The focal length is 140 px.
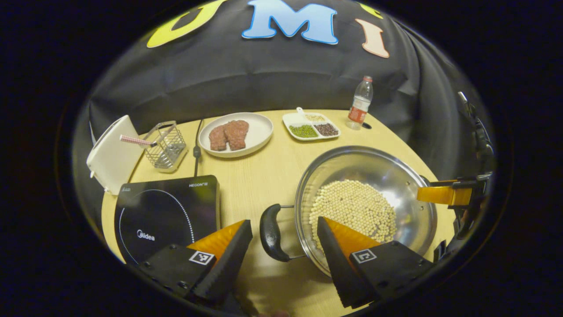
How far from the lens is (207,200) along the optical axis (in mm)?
190

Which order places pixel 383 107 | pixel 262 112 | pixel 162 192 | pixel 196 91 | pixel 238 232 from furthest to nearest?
pixel 383 107 → pixel 262 112 → pixel 196 91 → pixel 162 192 → pixel 238 232

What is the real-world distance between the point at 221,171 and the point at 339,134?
357 millimetres

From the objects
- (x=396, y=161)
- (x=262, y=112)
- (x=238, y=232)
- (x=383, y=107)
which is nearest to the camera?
(x=238, y=232)

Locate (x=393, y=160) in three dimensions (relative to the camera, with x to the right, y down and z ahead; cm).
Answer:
(23.9, -0.1, 23.0)

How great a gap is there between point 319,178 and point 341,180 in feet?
0.231

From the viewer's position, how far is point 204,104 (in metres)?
0.428

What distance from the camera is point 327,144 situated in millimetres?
389

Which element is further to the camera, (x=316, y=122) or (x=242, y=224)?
(x=316, y=122)

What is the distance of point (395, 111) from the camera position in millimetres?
592

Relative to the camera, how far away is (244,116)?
1.456ft

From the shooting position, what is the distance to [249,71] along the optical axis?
385 mm

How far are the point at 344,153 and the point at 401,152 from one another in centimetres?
35.7

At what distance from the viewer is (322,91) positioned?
1.633 feet

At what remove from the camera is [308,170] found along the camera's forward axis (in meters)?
0.206

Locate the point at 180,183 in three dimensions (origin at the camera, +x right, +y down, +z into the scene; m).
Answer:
(-0.182, 0.047, 0.205)

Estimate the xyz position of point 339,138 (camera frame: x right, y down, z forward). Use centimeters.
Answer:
(18.6, -8.0, 41.6)

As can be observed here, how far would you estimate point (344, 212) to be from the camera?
0.746ft

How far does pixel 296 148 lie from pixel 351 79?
0.469 meters

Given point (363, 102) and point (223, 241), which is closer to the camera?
point (223, 241)

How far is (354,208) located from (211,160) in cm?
34.9

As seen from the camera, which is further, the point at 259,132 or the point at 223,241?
the point at 259,132
